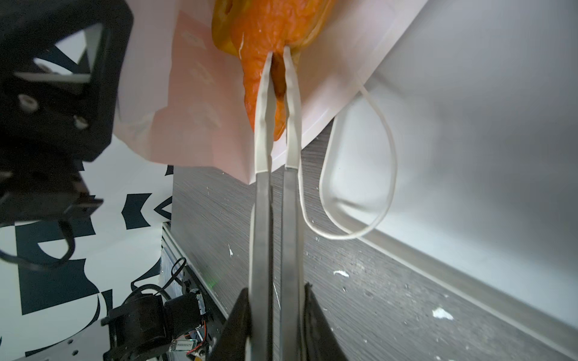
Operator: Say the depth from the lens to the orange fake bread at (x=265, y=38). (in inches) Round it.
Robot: Close to 5 in.
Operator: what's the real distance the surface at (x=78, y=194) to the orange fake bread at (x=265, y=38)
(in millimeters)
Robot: It comes to 142 mm.
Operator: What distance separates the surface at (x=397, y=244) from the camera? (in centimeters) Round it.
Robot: 15 cm, roughly.
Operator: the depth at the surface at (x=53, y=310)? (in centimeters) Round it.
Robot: Approximately 50 cm.
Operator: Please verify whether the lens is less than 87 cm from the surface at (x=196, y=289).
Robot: Yep.
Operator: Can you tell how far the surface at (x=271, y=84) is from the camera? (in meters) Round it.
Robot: Depth: 0.12 m.
